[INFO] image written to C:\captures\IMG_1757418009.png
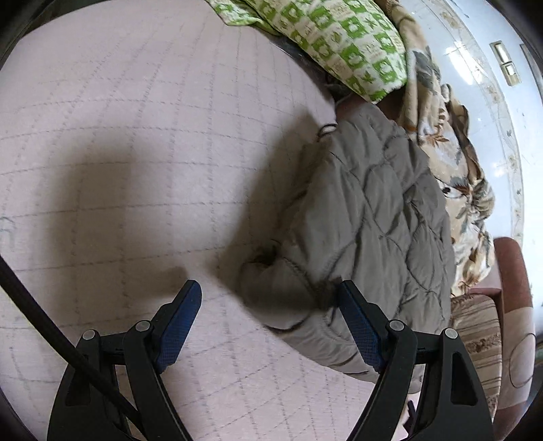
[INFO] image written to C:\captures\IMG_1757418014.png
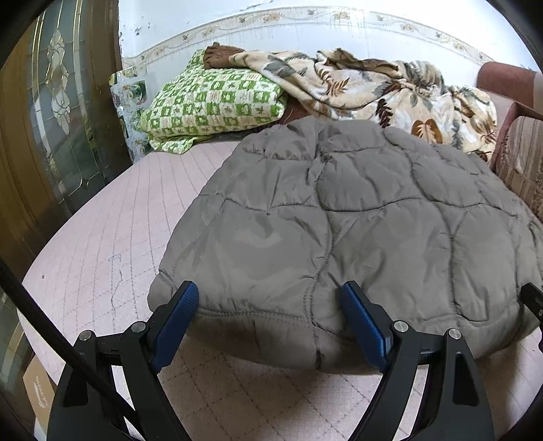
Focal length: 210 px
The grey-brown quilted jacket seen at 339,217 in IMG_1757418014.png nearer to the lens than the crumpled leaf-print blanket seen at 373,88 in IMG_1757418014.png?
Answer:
Yes.
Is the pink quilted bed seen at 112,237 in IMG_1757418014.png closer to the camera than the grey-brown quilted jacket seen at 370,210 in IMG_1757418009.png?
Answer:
No.
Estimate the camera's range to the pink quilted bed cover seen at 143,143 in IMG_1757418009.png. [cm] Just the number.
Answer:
13.5
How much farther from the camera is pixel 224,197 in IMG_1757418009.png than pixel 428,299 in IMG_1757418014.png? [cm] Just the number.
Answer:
8.0
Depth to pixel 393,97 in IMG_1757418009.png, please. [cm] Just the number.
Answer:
33.4
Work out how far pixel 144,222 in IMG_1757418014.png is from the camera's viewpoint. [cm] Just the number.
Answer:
32.1
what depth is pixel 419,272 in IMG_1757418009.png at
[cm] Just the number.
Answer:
17.7
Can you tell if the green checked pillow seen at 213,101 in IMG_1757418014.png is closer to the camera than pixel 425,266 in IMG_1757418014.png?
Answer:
No.
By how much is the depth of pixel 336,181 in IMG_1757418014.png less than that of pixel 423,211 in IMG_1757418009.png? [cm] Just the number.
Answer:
4.5
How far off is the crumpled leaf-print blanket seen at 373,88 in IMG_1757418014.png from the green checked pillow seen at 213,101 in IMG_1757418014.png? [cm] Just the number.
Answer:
47.6
